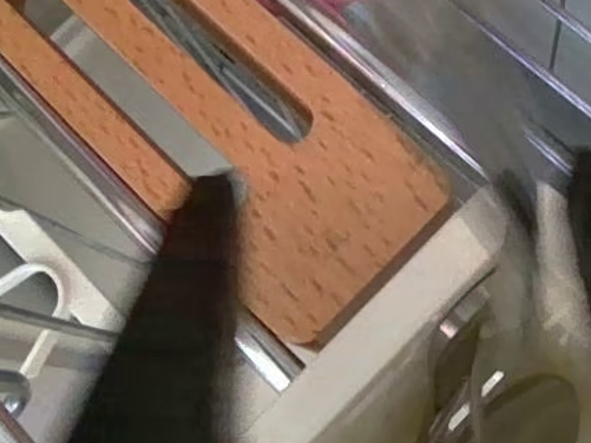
How far is the white utensil box located at (338, 386) from the spot at pixel (292, 108)? Round it. -> 2 in
Where along the depth axis is the spot at pixel (451, 222), counting from the camera? Round it. -> 6 in
Kindly provide the distance between the spot at pixel (395, 249) and the spot at pixel (175, 62). Round it. -> 2 in
The spot at pixel (307, 251) — depth? Round it. -> 6 in
Quick check: how far is the spot at pixel (451, 222) from the spot at pixel (307, 251)? Round it. -> 1 in
